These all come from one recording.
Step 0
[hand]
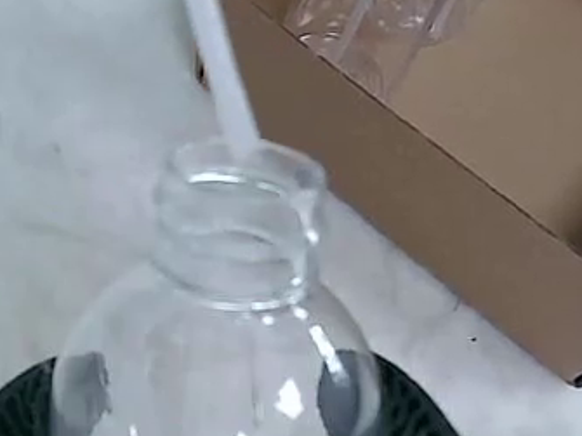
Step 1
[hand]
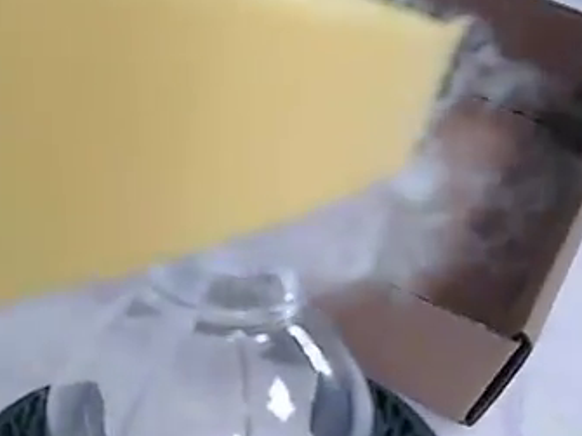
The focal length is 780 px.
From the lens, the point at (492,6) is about 338 millimetres away.
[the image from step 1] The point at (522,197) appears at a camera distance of 325 millimetres.
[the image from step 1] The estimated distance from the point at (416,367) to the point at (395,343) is 12 millimetres.
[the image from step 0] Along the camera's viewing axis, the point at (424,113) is 305 millimetres out.
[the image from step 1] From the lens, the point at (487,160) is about 337 millimetres away.
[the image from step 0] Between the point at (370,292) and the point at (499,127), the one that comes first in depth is the point at (370,292).
